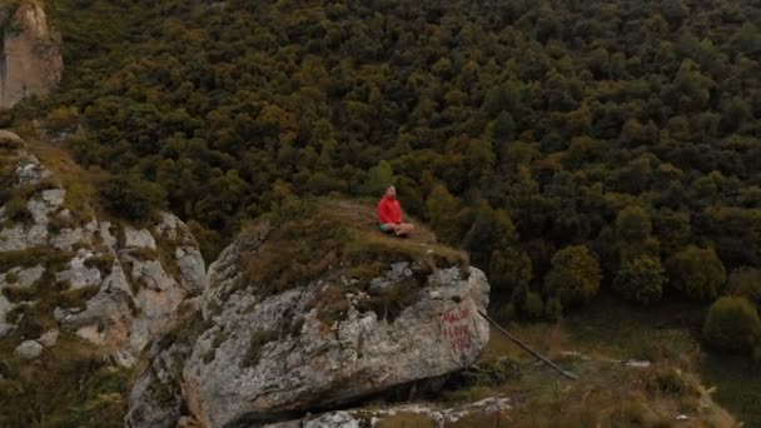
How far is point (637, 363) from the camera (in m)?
10.078
